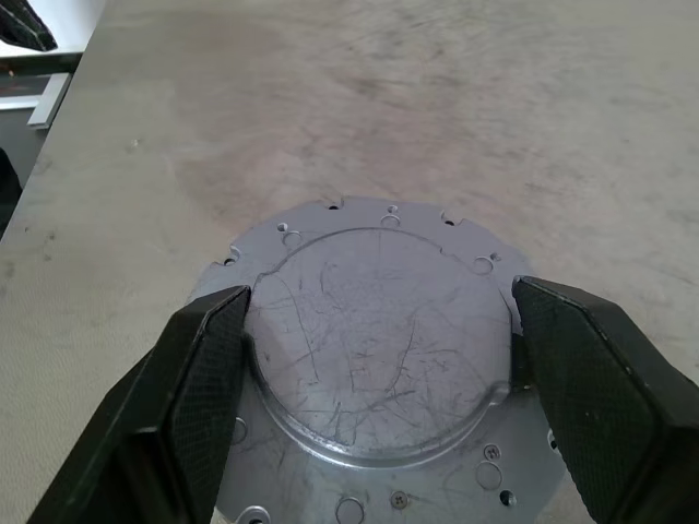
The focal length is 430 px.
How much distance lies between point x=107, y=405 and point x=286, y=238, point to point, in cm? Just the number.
6.3
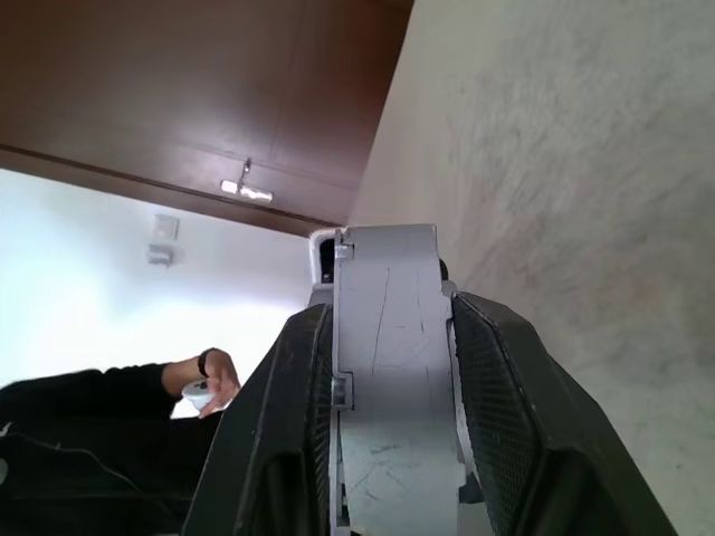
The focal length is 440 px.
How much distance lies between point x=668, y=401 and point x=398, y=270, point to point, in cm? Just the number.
12.0
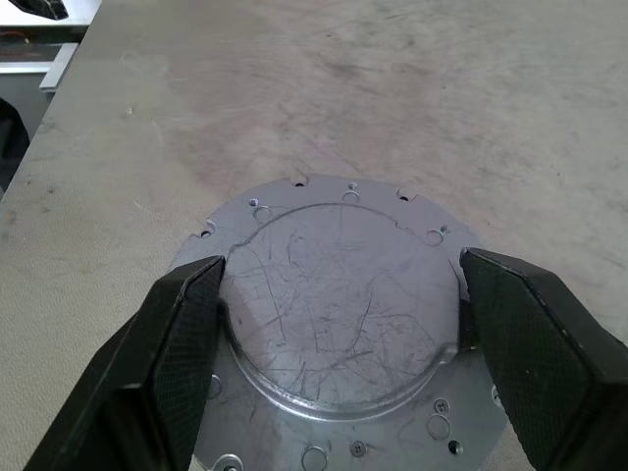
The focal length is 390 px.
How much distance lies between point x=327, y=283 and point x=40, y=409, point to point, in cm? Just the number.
9.3
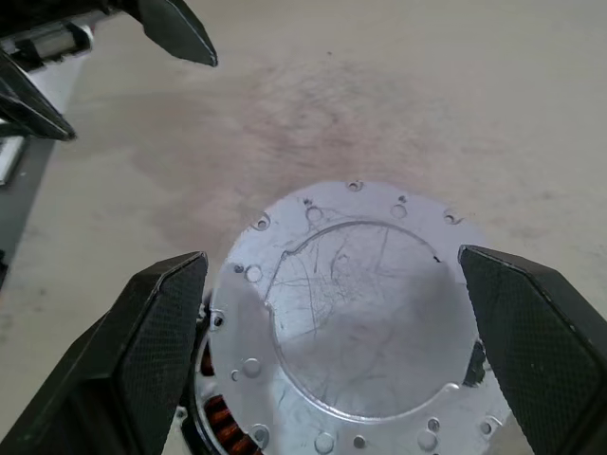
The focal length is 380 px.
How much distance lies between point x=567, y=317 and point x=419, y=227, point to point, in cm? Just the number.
4.8
